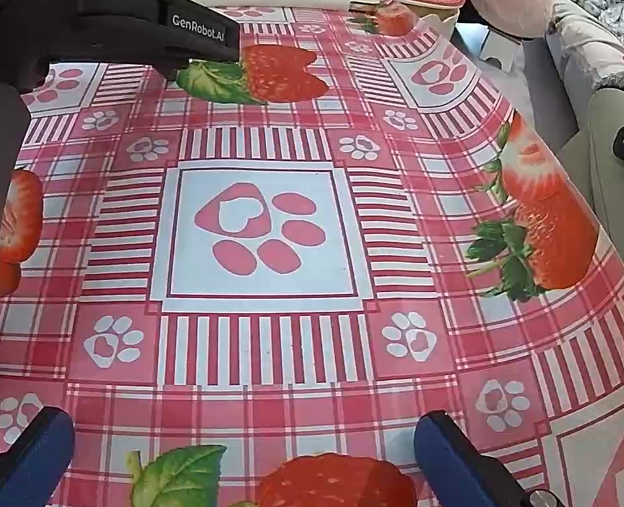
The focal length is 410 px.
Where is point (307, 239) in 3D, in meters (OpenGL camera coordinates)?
(-0.002, 0.005, -0.161)

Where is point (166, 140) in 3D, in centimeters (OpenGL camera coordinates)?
(-6.9, 5.7, -18.5)

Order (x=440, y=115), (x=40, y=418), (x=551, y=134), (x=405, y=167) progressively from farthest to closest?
(x=551, y=134)
(x=440, y=115)
(x=405, y=167)
(x=40, y=418)

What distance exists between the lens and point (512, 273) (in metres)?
0.151

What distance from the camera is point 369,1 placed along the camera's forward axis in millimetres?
330

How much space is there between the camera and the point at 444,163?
19.7 cm

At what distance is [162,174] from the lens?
6.70 inches

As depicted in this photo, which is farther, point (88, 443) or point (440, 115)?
point (440, 115)

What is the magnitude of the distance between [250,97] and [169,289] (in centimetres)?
13.0

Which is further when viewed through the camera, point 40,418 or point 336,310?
point 336,310

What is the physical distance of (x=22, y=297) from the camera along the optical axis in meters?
0.123

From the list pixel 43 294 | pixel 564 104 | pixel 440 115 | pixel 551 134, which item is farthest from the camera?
pixel 564 104

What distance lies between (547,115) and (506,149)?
1794 mm

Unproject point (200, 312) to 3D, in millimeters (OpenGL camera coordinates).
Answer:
(-38, -20, -134)

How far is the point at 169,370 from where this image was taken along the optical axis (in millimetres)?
119

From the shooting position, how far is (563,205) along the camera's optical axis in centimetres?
14.7

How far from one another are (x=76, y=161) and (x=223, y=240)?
0.289ft

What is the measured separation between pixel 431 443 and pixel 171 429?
7.6 cm

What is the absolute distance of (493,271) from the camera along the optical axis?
15.5cm

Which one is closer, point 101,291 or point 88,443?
point 88,443

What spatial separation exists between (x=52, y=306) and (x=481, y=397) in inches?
6.13

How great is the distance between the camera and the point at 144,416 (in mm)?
109
